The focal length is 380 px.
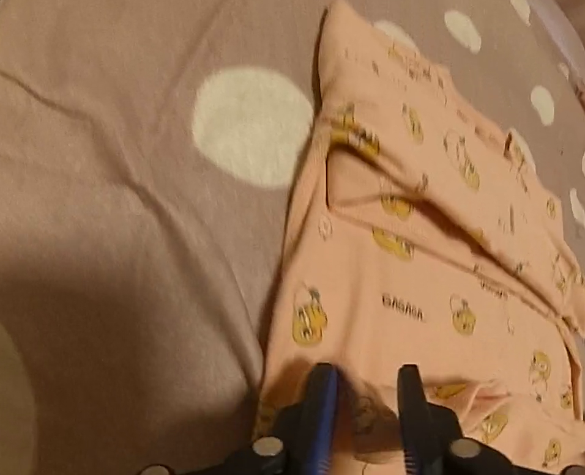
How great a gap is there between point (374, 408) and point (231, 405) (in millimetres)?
53

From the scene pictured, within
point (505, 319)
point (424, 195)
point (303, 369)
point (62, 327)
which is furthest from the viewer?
point (505, 319)

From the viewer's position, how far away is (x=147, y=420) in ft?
0.350

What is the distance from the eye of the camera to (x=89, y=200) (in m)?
0.121

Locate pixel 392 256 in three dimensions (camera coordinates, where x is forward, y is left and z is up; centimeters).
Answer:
(19.4, -5.3, -1.0)

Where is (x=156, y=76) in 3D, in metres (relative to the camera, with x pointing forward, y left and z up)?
(0.155, 0.065, 0.074)

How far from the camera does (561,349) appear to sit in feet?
0.926

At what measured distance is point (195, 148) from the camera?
154 mm

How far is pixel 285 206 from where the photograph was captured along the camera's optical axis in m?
0.170

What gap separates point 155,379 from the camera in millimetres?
113

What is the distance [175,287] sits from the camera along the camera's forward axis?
129mm

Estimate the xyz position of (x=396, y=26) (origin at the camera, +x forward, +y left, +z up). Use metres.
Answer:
(0.310, -0.087, 0.205)

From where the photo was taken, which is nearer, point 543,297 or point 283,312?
point 283,312

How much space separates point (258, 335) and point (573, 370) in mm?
335

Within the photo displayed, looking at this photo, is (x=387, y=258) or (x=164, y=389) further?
(x=387, y=258)

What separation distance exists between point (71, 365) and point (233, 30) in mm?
182

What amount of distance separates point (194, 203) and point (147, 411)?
0.257 ft

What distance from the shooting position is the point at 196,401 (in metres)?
0.117

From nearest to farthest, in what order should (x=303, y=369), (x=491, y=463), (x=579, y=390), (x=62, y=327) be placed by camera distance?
(x=491, y=463), (x=62, y=327), (x=303, y=369), (x=579, y=390)

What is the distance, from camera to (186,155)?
0.495 ft

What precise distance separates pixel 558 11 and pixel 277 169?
4.190 feet

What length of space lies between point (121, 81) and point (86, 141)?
1.39 inches
